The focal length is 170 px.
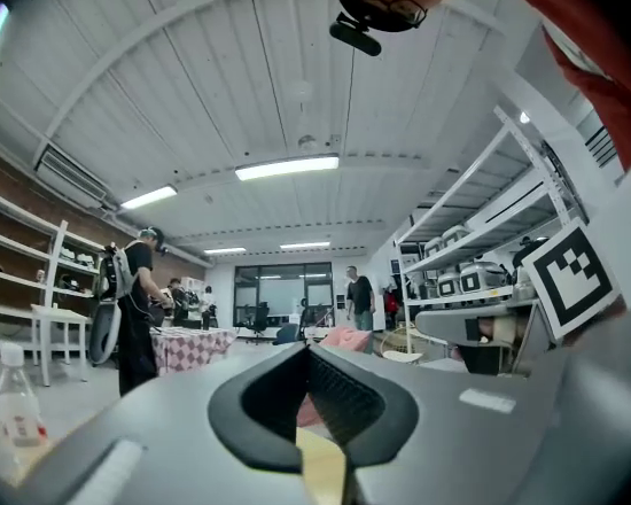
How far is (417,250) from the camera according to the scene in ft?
18.038

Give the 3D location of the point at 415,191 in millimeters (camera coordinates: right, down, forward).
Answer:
(1815, -1109, 2834)

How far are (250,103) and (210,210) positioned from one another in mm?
2313

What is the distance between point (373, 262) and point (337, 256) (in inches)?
45.54

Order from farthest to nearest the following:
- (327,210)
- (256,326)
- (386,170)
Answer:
1. (256,326)
2. (327,210)
3. (386,170)

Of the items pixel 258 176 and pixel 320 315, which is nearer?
pixel 258 176

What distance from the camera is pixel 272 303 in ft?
16.173

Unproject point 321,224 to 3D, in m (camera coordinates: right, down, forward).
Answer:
(0.149, -0.655, 3.986)

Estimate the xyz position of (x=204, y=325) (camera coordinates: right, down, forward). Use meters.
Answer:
(-1.155, 0.767, 1.515)

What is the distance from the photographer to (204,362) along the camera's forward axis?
1170 mm

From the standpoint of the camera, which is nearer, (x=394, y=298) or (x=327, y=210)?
(x=327, y=210)

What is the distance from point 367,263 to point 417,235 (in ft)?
10.942

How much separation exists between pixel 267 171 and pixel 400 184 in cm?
216.0

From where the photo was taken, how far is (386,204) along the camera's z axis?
10.804ft

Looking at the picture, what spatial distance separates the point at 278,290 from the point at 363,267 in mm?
2707

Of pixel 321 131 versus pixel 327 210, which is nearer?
pixel 321 131

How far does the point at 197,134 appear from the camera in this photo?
4.934 ft

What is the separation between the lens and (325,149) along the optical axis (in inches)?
78.79

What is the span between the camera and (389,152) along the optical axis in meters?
2.038

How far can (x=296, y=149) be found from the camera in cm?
197.0

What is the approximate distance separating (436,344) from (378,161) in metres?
2.770

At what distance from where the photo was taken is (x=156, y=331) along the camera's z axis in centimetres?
99.6

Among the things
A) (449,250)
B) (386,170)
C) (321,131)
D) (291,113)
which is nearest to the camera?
(449,250)
